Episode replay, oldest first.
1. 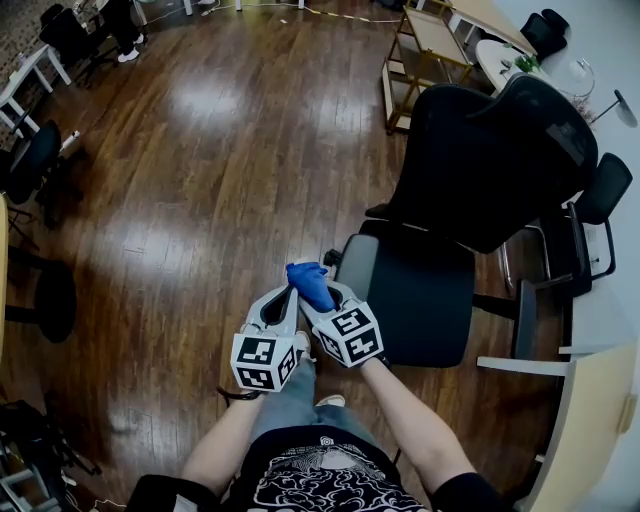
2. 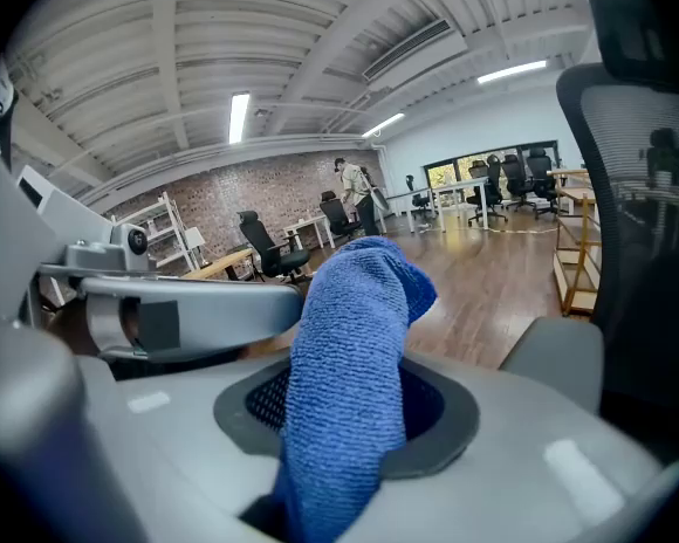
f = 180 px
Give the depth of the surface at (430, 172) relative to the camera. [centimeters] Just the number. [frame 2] 410
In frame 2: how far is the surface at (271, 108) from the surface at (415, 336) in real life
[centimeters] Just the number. 374
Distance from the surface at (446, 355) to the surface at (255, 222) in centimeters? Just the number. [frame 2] 224
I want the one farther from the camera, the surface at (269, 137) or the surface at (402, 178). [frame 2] surface at (402, 178)
